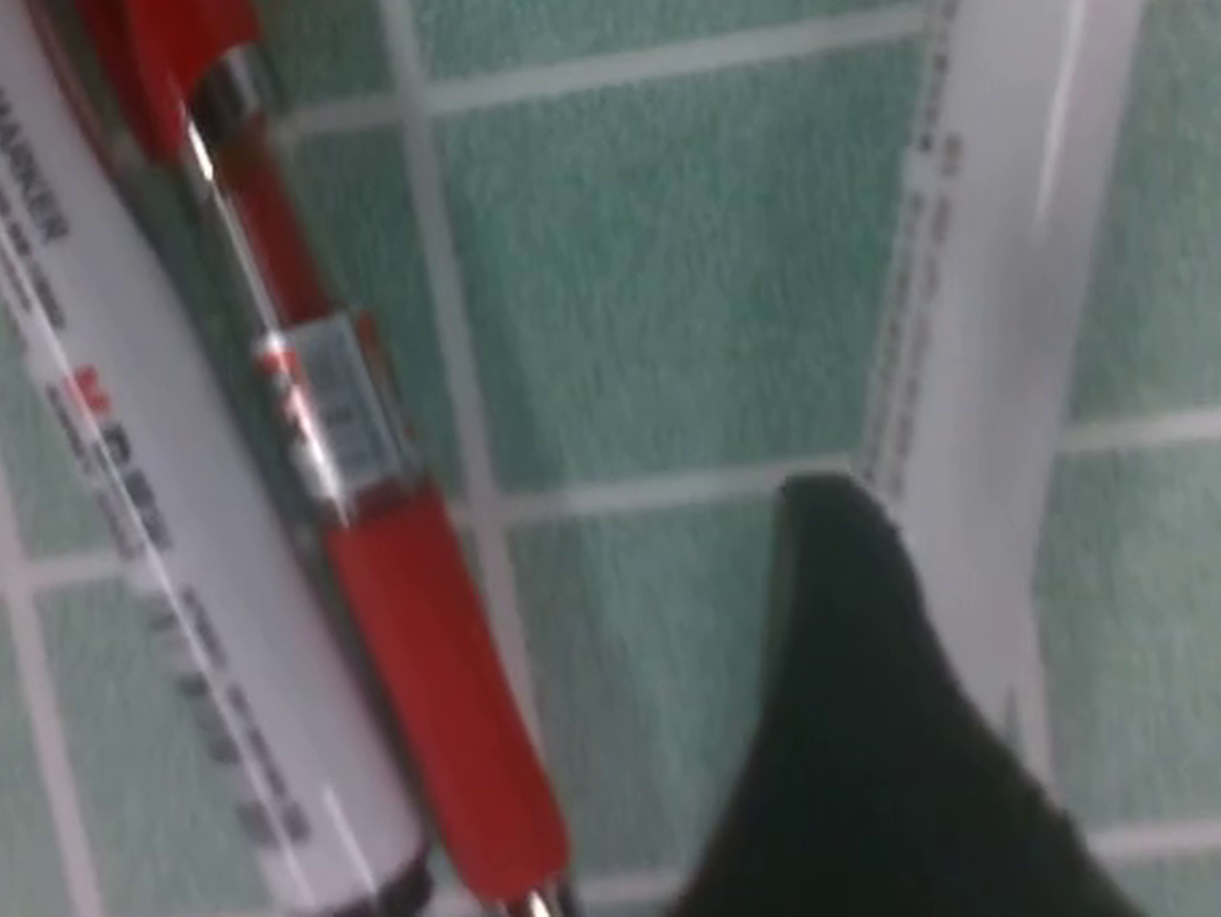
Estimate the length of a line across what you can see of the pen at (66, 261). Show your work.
Real size ~ 1.3 cm
Endpoints: (0, 293), (136, 229)
Apparent size = sqrt((136 - 0)**2 + (293 - 229)**2) = 150 px
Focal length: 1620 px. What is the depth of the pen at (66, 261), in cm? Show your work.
Depth = focal length * real size / apparent size = 1620 * 1.3 / 150 = 14.0 cm
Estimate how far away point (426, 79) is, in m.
0.154
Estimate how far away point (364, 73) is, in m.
0.154
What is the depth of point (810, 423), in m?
0.156
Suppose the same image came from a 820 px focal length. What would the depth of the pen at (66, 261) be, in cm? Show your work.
Depth = focal length * real size / apparent size = 820 * 1.3 / 150 = 7.1 cm
